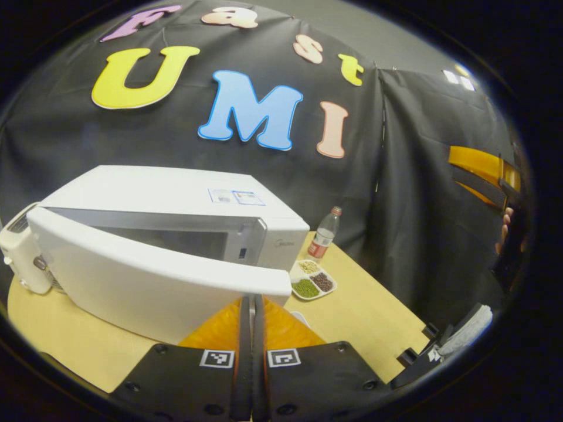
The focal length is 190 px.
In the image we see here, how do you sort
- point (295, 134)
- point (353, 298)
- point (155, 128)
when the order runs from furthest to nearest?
point (295, 134)
point (353, 298)
point (155, 128)

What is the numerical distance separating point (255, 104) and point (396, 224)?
875mm

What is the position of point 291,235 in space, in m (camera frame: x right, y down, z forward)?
(0.015, 0.042, 0.278)

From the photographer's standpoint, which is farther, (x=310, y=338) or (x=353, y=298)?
(x=353, y=298)

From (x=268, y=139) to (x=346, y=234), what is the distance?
678 mm

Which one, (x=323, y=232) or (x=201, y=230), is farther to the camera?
(x=323, y=232)

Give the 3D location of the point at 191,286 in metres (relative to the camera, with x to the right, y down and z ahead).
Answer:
(-0.067, 0.066, 0.121)

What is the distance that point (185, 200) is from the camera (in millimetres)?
245

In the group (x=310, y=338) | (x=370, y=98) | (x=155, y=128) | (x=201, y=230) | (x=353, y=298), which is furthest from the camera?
(x=370, y=98)

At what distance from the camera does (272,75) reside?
527 millimetres

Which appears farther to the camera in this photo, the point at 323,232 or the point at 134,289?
the point at 323,232

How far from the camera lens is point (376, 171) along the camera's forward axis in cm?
93.5

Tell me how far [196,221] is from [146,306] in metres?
0.14

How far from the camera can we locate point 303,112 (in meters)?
0.66

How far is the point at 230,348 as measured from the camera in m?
0.07

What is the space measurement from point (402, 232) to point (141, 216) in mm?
1037

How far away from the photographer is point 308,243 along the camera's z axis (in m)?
0.72

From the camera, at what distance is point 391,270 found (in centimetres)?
83.3

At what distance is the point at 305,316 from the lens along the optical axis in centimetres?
40.1

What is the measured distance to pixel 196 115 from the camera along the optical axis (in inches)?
18.66

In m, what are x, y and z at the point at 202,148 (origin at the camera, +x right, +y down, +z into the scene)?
(-0.246, -0.231, 0.531)

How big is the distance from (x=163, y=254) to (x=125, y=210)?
0.11m

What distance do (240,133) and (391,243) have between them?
897 millimetres
